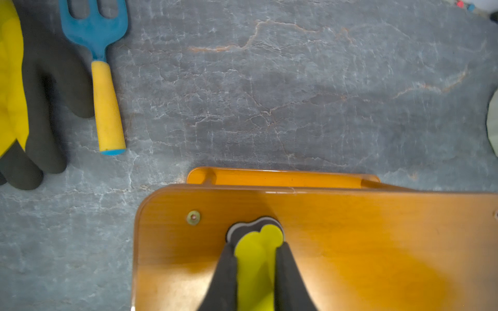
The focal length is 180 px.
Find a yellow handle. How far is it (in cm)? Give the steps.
Location: (108, 117)
Edge pixels: (100, 61), (113, 154)
Apparent size = sqrt((113 - 100)^2 + (154 - 61)^2) = 94 px
Real size ≈ 10.3 cm
Distance = focal length * real size / apparent size = 180 * 10.3 / 94 = 19.7 cm
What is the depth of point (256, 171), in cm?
24.6
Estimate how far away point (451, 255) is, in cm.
12.9
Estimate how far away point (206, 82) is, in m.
0.24
